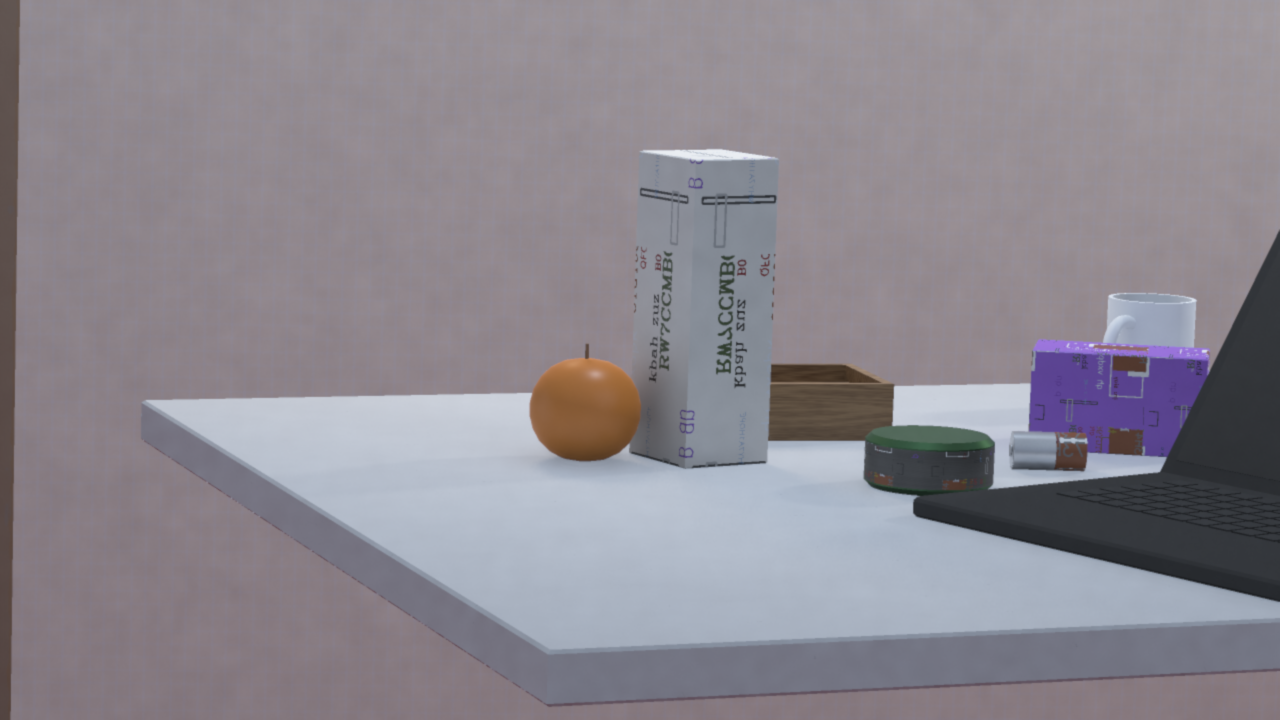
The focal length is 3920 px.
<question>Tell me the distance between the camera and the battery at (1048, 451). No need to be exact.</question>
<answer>Roughly 264 cm.</answer>
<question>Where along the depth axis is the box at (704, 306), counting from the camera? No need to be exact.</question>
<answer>Roughly 260 cm.</answer>
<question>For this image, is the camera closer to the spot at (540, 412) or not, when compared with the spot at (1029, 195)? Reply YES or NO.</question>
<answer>YES.</answer>
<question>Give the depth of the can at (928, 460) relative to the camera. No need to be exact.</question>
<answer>Roughly 252 cm.</answer>
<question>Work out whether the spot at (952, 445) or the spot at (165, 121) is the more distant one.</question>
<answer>The spot at (165, 121).</answer>
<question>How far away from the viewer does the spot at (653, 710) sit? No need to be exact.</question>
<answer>Roughly 523 cm.</answer>
